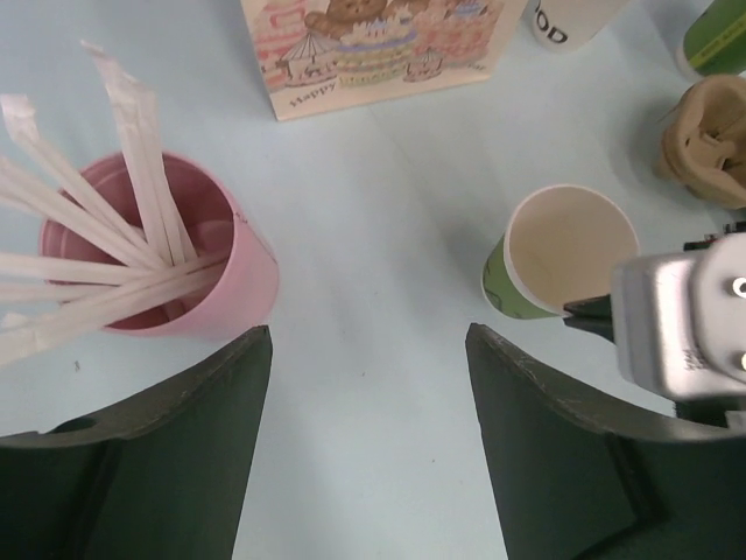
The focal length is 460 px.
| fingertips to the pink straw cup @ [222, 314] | 17.2 centimetres |
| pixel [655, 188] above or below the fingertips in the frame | above |
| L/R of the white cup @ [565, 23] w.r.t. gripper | right |
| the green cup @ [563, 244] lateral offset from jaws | 14.7 centimetres to the right |
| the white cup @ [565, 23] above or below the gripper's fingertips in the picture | above |
